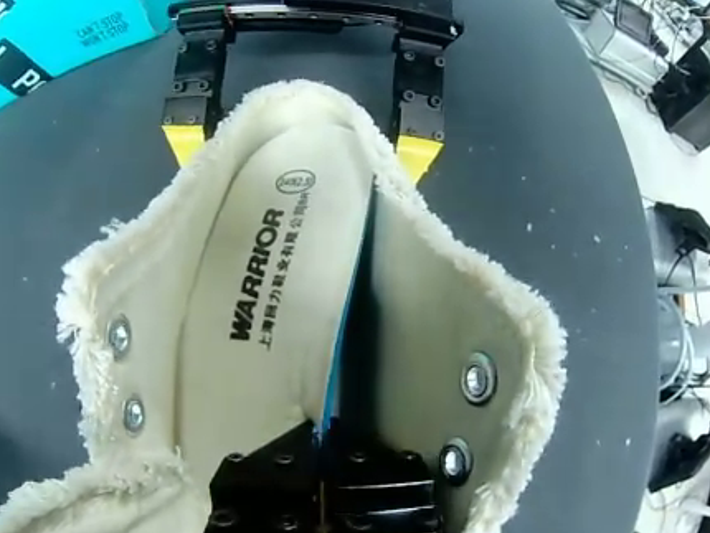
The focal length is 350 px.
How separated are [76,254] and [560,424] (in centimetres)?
28.5

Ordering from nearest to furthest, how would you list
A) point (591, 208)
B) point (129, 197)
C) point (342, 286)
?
point (342, 286)
point (129, 197)
point (591, 208)

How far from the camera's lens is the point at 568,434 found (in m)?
0.15

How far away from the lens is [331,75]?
0.19 m

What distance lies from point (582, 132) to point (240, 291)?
25.4 centimetres

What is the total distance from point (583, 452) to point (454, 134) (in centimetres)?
19.9

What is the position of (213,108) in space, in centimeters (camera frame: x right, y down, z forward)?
(-5.9, -7.1, 13.3)

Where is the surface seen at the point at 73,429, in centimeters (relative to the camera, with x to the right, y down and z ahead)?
(-15.0, 8.5, 12.7)

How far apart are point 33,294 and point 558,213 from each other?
1.047ft

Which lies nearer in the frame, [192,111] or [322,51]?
[192,111]

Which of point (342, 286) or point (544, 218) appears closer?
point (342, 286)

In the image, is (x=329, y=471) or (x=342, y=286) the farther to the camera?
(x=342, y=286)

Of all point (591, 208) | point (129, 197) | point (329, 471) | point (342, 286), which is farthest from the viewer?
point (591, 208)

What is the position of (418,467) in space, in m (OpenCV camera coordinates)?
(0.017, 0.049, 0.075)

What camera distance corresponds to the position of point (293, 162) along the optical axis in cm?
13.5

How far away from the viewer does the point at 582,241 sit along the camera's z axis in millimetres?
180

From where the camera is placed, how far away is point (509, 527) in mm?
135

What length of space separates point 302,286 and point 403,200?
4.3cm

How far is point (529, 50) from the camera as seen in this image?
0.745ft

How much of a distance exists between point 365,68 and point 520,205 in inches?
4.92

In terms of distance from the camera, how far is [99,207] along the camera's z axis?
0.525 ft

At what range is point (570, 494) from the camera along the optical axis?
14.1 cm

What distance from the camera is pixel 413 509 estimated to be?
2.50 inches
